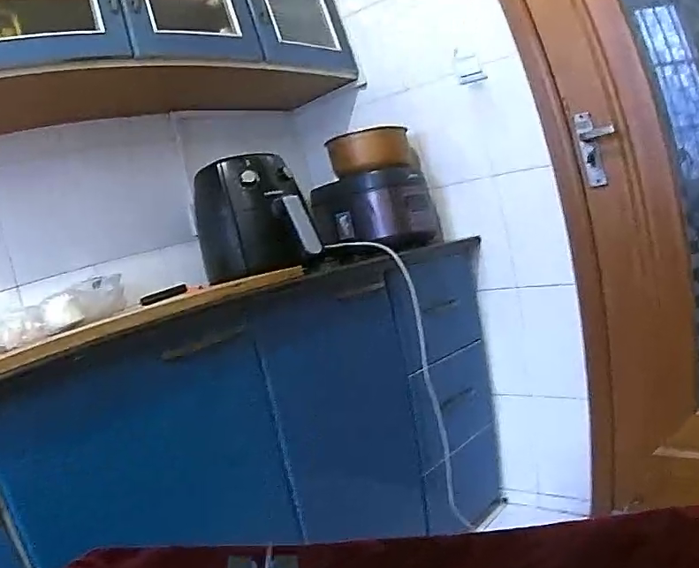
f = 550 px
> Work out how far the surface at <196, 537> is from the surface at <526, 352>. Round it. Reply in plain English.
The distance from the surface at <196, 537> to the surface at <526, 352> is 1.0 m.
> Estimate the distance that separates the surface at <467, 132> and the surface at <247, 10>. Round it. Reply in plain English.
The distance from the surface at <467, 132> to the surface at <247, 10> is 0.6 m.
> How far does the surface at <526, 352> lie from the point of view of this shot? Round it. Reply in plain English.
From the look of it, the surface at <526, 352> is 1.4 m from the camera.
